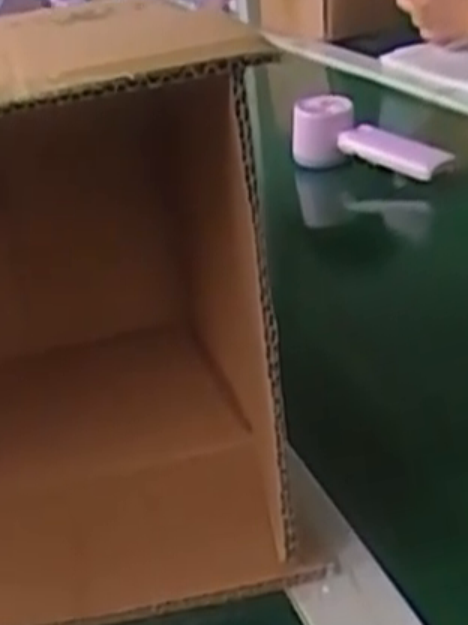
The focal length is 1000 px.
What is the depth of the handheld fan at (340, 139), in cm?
92.6
